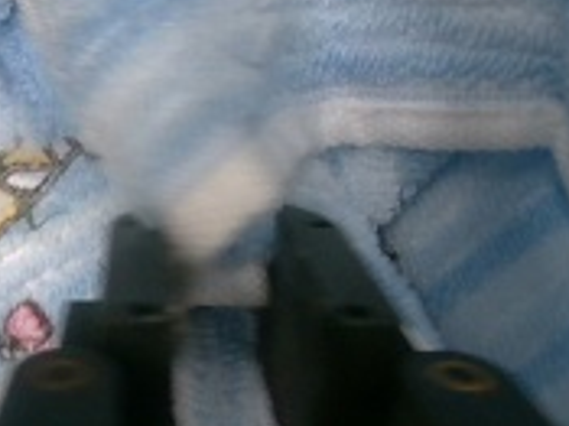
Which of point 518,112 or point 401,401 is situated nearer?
point 401,401

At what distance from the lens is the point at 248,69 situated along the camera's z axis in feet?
0.331

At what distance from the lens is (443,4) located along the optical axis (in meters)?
0.109

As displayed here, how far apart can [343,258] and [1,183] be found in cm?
5.7

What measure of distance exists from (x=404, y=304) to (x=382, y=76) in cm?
3.5

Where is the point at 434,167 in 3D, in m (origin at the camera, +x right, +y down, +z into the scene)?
(0.023, -0.007, 0.121)

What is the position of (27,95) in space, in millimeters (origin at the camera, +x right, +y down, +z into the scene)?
(-41, -19, 107)

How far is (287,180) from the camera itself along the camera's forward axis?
0.355 feet

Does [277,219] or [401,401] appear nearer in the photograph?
[401,401]

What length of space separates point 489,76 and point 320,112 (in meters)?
0.025

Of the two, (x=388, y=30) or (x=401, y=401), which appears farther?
(x=388, y=30)

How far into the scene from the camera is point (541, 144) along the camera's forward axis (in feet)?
0.389

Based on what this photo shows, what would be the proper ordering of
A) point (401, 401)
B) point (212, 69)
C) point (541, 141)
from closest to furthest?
point (401, 401) → point (212, 69) → point (541, 141)

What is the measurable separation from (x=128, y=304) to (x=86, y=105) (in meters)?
0.033

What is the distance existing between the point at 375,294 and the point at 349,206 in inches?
1.41

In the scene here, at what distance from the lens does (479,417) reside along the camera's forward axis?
2.61 inches

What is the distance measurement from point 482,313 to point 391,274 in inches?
0.65

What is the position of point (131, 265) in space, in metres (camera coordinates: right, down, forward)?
(-0.019, 0.006, 0.087)

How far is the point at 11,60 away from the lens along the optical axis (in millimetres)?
106

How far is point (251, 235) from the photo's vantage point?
0.101 m

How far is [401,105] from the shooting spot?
0.115 metres

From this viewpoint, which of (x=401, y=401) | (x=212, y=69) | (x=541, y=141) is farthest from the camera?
(x=541, y=141)

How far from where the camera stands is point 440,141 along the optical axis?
0.117 meters
